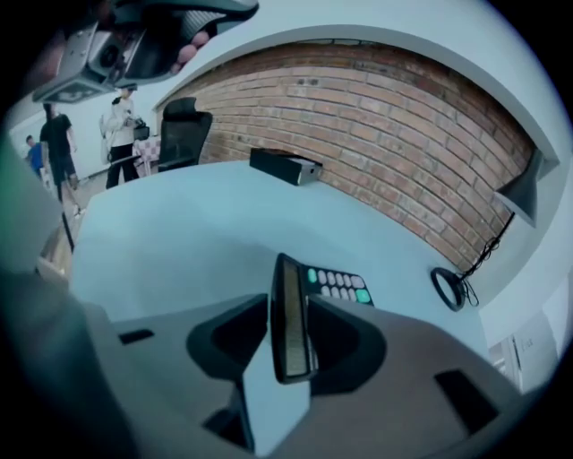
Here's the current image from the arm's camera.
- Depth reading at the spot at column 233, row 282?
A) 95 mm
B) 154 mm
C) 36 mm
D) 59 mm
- B)
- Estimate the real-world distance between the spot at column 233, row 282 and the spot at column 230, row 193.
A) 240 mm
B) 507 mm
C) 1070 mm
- A)
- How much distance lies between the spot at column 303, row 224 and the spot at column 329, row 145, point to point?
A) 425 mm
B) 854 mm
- A)
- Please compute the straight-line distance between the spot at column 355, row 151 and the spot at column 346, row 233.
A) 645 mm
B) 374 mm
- B)
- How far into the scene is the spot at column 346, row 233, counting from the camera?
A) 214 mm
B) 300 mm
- B)
